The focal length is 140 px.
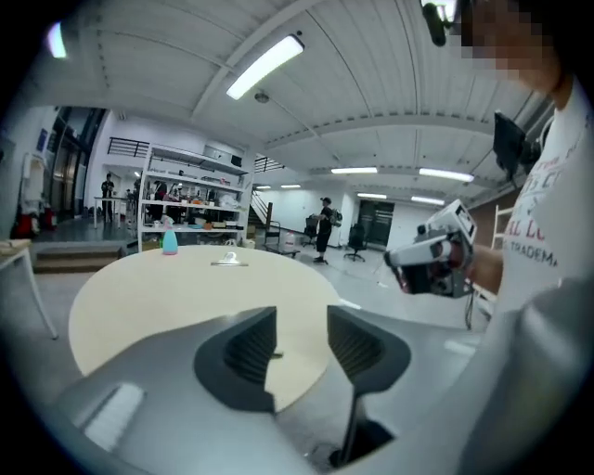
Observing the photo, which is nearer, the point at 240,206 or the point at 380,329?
the point at 380,329

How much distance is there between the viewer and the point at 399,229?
474.6cm

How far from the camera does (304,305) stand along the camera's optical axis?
421mm

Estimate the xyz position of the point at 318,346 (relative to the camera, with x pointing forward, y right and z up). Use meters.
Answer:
(0.265, 0.044, -0.245)

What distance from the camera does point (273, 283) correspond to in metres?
0.541

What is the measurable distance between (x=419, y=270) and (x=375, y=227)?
5.726 m

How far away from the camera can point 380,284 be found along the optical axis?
7.888 ft

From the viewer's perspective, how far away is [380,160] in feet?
9.872

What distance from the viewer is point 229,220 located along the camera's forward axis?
8.616ft

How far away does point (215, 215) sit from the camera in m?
2.772

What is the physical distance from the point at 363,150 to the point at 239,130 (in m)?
2.880

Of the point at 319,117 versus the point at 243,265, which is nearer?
the point at 243,265

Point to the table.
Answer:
(168, 298)

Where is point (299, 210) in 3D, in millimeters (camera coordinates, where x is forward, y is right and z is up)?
(5452, 10, 1069)

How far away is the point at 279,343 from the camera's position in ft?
0.863

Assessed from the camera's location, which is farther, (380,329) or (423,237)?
(423,237)

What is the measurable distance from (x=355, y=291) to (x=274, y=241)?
2463 millimetres

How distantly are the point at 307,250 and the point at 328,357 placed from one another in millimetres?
4136
